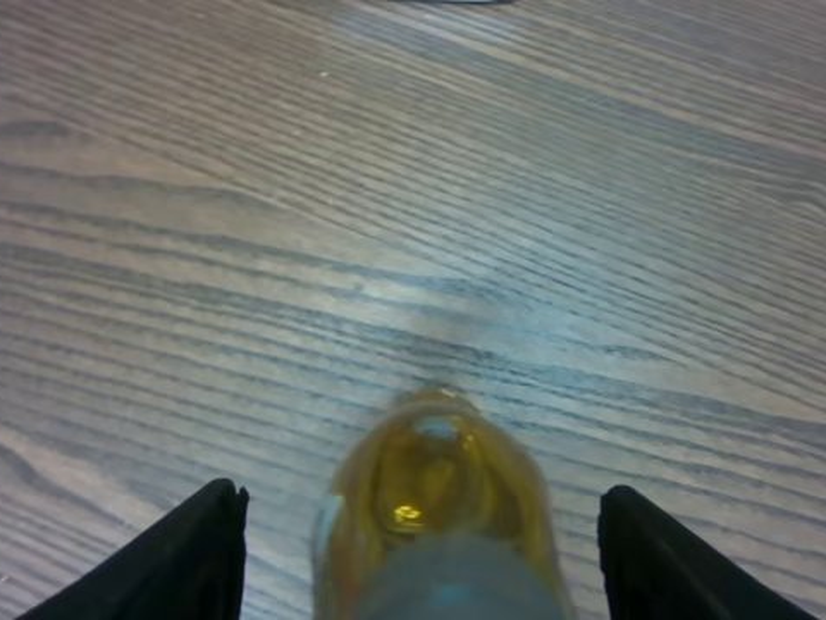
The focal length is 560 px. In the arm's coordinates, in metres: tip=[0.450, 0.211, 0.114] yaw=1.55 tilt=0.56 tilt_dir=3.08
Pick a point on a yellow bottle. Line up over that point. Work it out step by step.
Yellow bottle: at (434, 491)
Where the gripper would land: (429, 446)
Offset right in the image ≈ 0.002 m
Offset up in the image ≈ -0.014 m
Image right, in the arm's axes = (cos(yaw), sin(yaw)) = (cos(1.55), sin(1.55)) = (0.021, 1.000)
Image up, in the arm's axes = (-sin(yaw), cos(yaw)) = (-1.000, 0.021)
Move = offset right × image right + offset up × image up = 0.002 × (0.021, 1.000) + (-0.014) × (-1.000, 0.021) = (0.014, 0.002) m
Target = tip + move = (0.450, 0.211) + (0.014, 0.002) = (0.464, 0.213) m
Length of the move = √(0.014² + 0.002²) = 0.014 m
Lined up before moving (within 0.02 m)? 0.014 < 0.02, so yes
